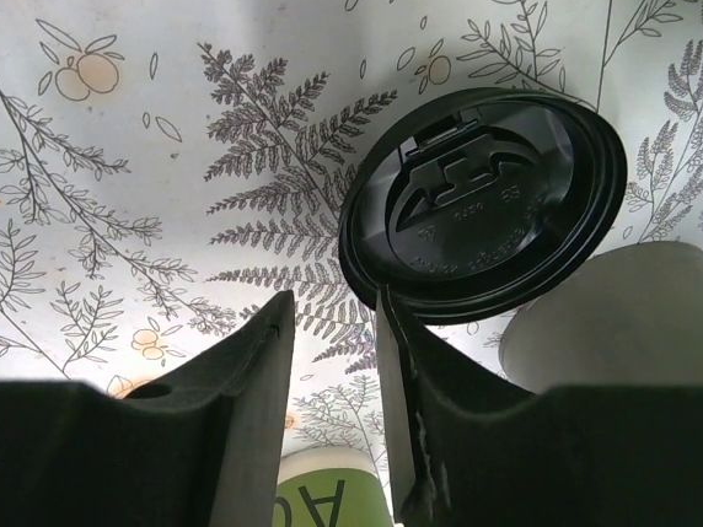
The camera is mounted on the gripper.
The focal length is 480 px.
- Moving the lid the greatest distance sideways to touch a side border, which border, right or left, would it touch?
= left
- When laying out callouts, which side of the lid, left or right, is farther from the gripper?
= right
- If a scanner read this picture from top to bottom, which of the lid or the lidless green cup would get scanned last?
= the lidless green cup
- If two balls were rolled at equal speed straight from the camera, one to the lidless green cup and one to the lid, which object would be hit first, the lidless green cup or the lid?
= the lid
